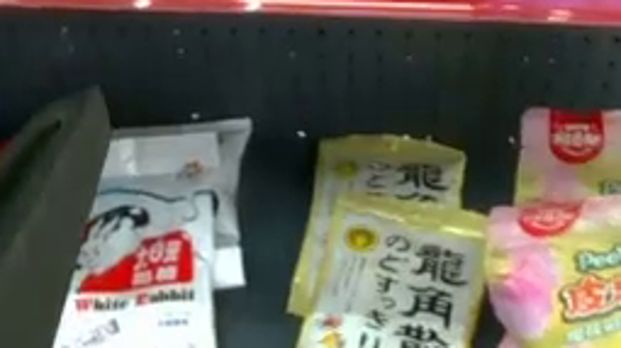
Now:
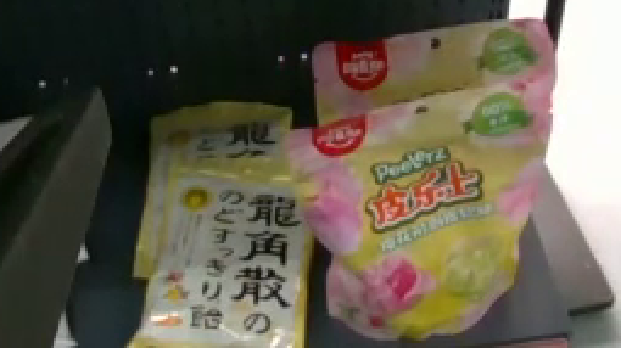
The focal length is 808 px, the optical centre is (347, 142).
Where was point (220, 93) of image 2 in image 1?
[394, 126]
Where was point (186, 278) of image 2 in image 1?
[344, 326]
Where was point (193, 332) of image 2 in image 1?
out of view
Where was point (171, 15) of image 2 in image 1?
[358, 43]
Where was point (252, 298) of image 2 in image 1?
out of view
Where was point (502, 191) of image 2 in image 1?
out of view
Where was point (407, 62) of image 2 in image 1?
out of view
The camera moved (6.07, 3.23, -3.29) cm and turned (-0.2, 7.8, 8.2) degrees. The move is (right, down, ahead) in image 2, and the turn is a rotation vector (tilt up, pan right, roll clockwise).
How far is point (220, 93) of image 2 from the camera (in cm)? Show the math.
Match in image 1: (394, 126)
Lens distortion: small
Corrected for the turn = (394, 126) rotated by (0.2, -7.8, -8.2) degrees = (281, 124)
Shift in x = 281 - 220 = 61 px
Pixels from centre = 281 - 347 = -66 px
Depth = (focal length * move right - pixels from centre * move ahead) / shift = (808 * 6.07 - (-66) * (-3.29)) / 61 = (4904.56 - 217.14) / 61 = 4687.42 / 61 = 76.8 cm
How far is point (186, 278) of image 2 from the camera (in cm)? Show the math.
Match in image 1: (344, 326)
Lens distortion: small
Corrected for the turn = (344, 326) rotated by (0.2, -7.8, -8.2) degrees = (260, 331)
Shift in x = 260 - 186 = 74 px
Pixels from centre = 260 - 347 = -87 px
Depth = (focal length * move right - pixels from centre * move ahead) / shift = (808 * 6.07 - (-87) * (-3.29)) / 74 = (4904.56 - 286.23) / 74 = 4618.33 / 74 = 62.4 cm
